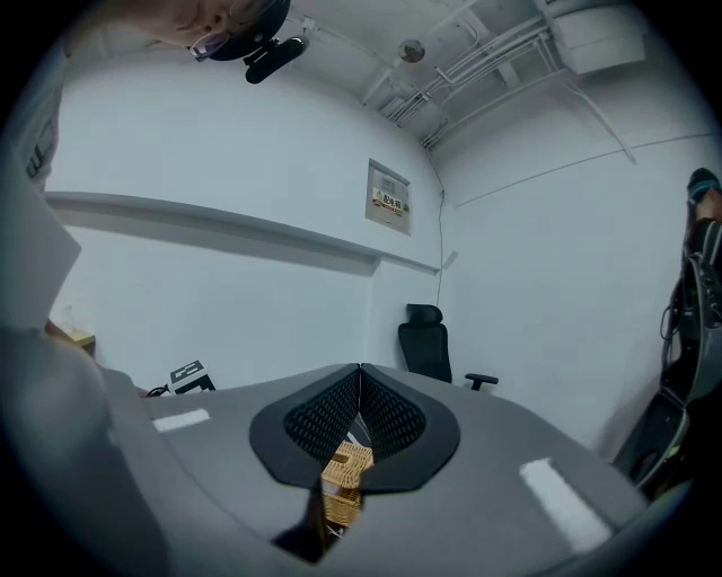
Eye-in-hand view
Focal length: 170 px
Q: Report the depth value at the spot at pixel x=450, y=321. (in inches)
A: Approximately 54.7 inches
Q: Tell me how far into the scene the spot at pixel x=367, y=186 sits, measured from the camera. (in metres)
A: Approximately 1.132 metres
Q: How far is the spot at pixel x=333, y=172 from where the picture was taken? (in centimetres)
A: Approximately 94.6 centimetres
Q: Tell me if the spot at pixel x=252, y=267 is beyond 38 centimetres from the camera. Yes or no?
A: Yes
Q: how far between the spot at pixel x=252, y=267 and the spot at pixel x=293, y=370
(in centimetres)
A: Approximately 61.5 centimetres
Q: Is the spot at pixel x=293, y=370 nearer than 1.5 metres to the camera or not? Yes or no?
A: Yes
